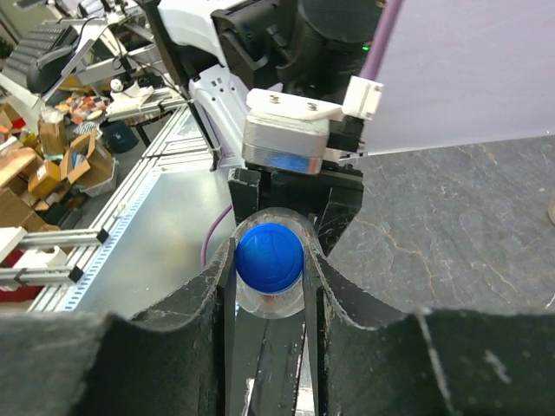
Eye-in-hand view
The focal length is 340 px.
Is the spot at [392, 206] in excess of 130 cm from the lens? Answer yes or no.
No.
Which would the camera see as farther away: the spot at [351, 327] or the spot at [543, 141]?
spot at [543, 141]
Looking at this photo, what's the depth of the spot at [516, 71] (centimetres)? Just the number.
64.8
How far into the scene is the spot at [520, 232], counting from the camera (centimetres)? Just the number.
51.9
What is the depth value of the spot at [545, 172] (centimetres)? Just the number.
58.8
Estimate, in the real 3D scene, the distance from the spot at [543, 141] to the spot at [516, 71]. I need it in centimetres. Just the number.
14.5
is the spot at [373, 250] closer than 31 cm to the camera
Answer yes or no.
No.
Roughly how far is the spot at [351, 327] from the spot at [392, 206] in the actual scene (centimetres)? Just the number.
60.7
